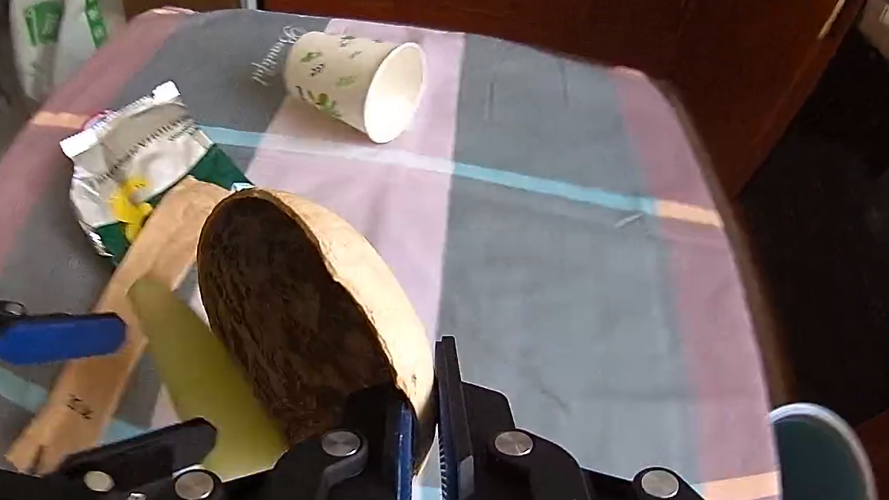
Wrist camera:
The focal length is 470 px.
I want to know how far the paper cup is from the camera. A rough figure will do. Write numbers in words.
Two hundred seventy-two millimetres.
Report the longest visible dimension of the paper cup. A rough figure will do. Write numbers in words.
Ninety-eight millimetres.
